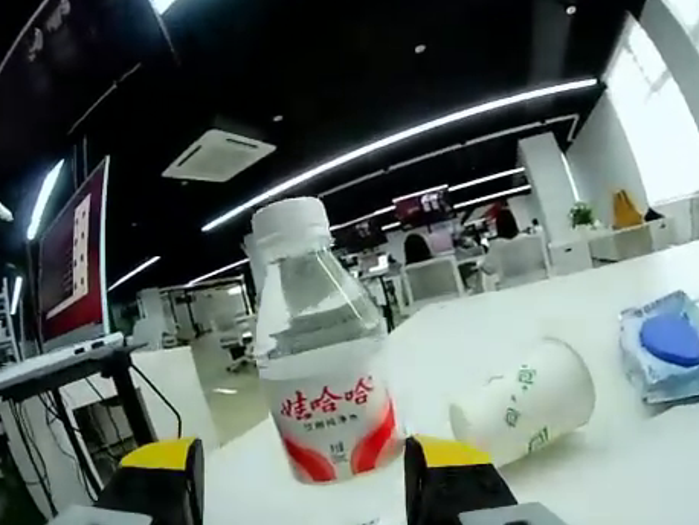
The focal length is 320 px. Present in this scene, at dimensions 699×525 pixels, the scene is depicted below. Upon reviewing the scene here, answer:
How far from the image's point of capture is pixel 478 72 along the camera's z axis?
358.3 cm

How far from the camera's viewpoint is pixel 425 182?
5.72m

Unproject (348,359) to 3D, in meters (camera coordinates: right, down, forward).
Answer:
(0.000, 0.035, 0.112)

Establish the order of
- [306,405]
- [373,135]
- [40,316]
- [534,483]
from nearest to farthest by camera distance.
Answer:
[306,405], [534,483], [40,316], [373,135]

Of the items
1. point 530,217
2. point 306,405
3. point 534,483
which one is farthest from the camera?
point 530,217

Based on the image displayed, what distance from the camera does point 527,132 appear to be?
4.82 meters

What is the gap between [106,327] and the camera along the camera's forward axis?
0.29 metres

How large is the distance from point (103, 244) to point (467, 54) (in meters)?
4.26

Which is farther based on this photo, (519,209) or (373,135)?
(519,209)

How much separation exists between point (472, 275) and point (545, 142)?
10.849ft

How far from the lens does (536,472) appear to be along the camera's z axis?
0.492 feet

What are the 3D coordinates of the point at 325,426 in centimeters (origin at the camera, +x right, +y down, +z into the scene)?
(-0.8, 6.0, 10.8)

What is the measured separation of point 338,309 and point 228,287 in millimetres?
5682

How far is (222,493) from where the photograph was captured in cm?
19.9

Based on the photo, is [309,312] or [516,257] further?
[516,257]

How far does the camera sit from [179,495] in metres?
0.06

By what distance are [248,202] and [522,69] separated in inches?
192.20

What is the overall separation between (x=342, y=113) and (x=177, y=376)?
3752 mm

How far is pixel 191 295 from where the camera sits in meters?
5.18

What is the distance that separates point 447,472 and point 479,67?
4663mm

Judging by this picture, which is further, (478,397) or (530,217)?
(530,217)

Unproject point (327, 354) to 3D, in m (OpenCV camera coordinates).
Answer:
(-0.008, 0.033, 0.112)

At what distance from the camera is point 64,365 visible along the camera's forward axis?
23.8 cm
